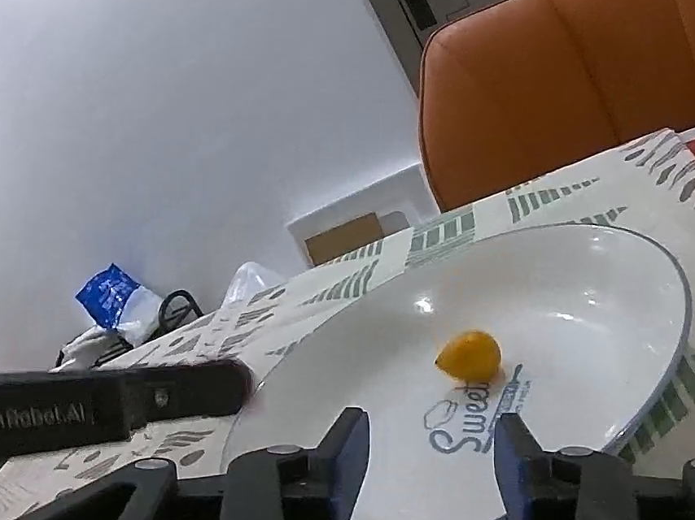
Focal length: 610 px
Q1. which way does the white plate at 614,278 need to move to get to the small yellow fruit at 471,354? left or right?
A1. left

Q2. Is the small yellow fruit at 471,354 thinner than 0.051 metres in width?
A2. yes

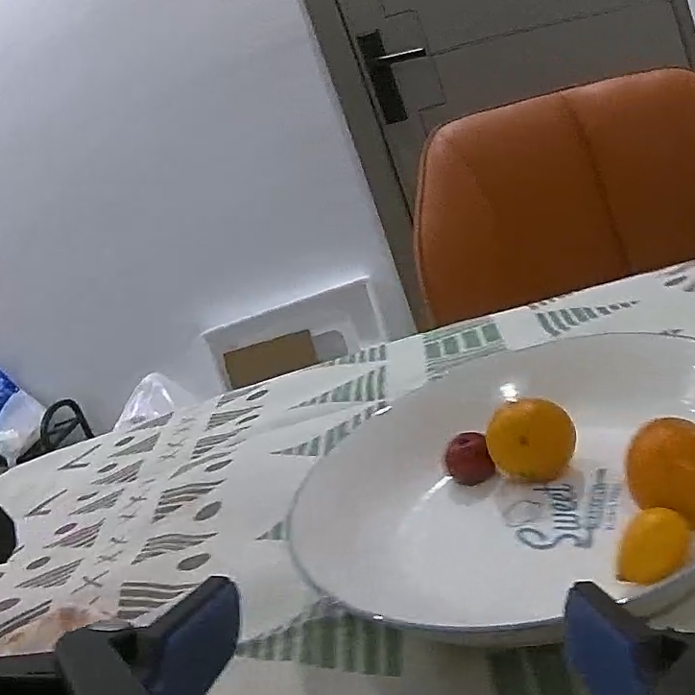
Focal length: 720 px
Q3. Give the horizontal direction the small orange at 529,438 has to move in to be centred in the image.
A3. left

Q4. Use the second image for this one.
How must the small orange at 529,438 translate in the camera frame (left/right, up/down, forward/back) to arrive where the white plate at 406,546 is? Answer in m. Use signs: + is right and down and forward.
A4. -0.052, 0.046, 0.002

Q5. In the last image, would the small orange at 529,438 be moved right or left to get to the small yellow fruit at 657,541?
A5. right

